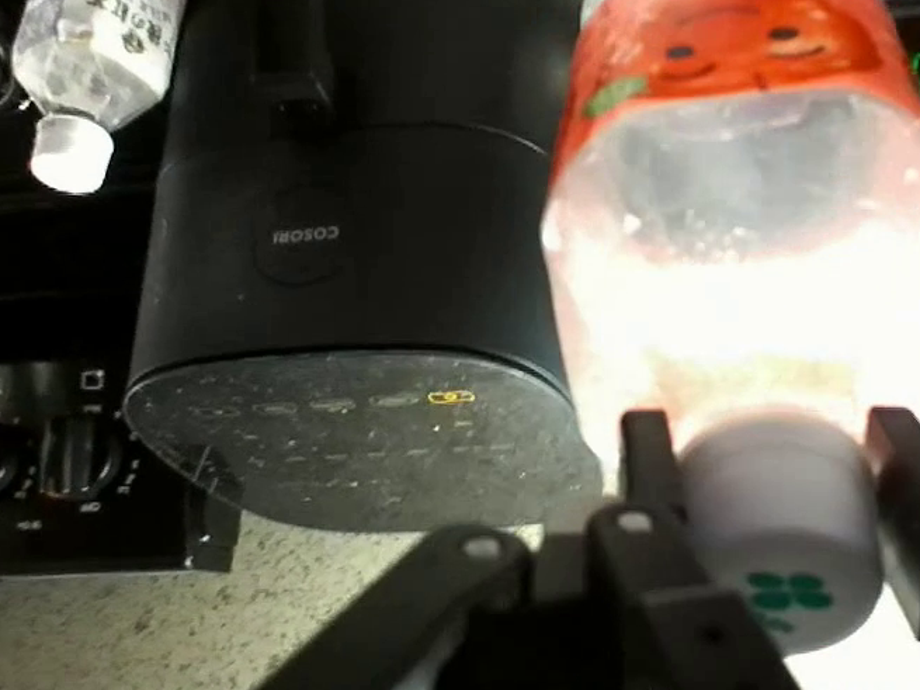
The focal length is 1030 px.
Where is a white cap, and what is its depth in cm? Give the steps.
Position in the image: (72, 144)
Edge pixels: (61, 190), (80, 116)
Apparent span = sqrt((80 - 61)^2 + (190 - 116)^2) = 76 px
Actual span: about 3.5 cm
Distance = focal length * actual span / apparent span = 1030 * 3.5 / 76 = 47.4 cm
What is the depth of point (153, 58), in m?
0.499
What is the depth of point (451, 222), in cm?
51.6
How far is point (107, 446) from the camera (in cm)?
68.2
